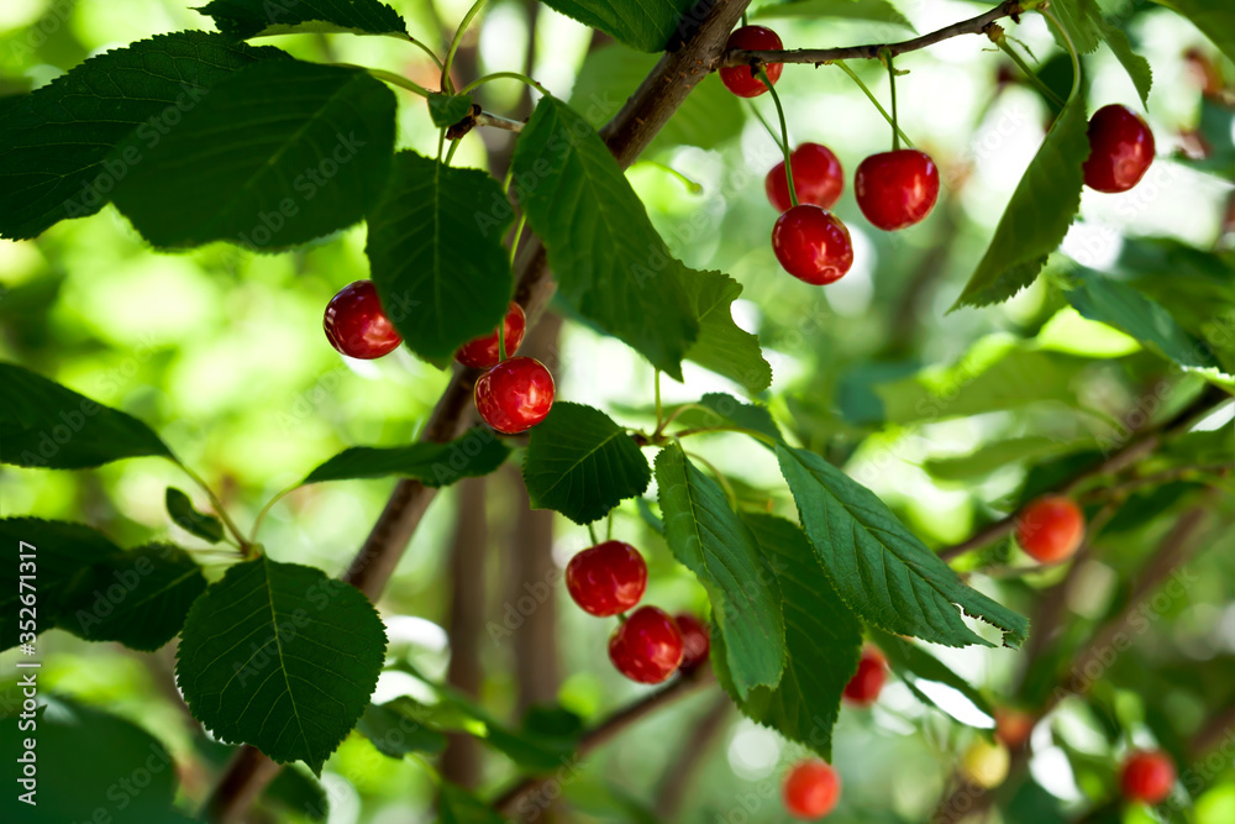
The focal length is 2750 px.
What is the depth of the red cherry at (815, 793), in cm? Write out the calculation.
Edges: (812, 758), (812, 821)
True size ≈ 2.2 cm
Size in pixels = 821 − 758 = 63 px
Distance = focal length × true size ÷ size in pixels = 2750 × 2.2 ÷ 63 = 96.0 cm
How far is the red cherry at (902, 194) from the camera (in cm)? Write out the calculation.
Edges: (854, 190), (938, 190)
True size ≈ 2.0 cm
Size in pixels = 938 − 854 = 84 px
Distance = focal length × true size ÷ size in pixels = 2750 × 2.0 ÷ 84 = 65.5 cm
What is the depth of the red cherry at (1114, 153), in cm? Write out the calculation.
Edges: (1119, 103), (1119, 193)
True size ≈ 2.1 cm
Size in pixels = 193 − 103 = 90 px
Distance = focal length × true size ÷ size in pixels = 2750 × 2.1 ÷ 90 = 64.2 cm
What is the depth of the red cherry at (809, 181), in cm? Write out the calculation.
Edges: (765, 177), (844, 177)
True size ≈ 2.0 cm
Size in pixels = 844 − 765 = 79 px
Distance = focal length × true size ÷ size in pixels = 2750 × 2.0 ÷ 79 = 69.6 cm
